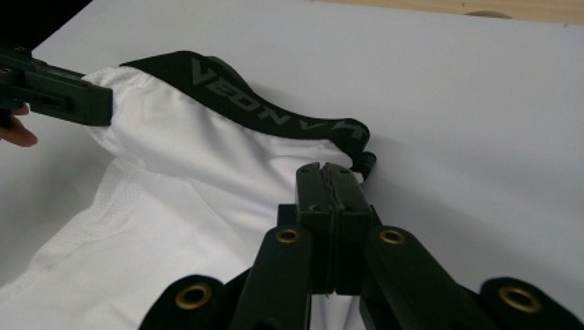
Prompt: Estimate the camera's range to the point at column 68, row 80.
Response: From the lens, the point at column 68, row 80 is about 0.163 m away.

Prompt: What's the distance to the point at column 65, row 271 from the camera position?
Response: In camera coordinates, the point at column 65, row 271 has a depth of 0.199 m.

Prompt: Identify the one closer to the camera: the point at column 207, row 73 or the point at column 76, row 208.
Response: The point at column 207, row 73 and the point at column 76, row 208 differ in depth, and the closer of them is the point at column 207, row 73.

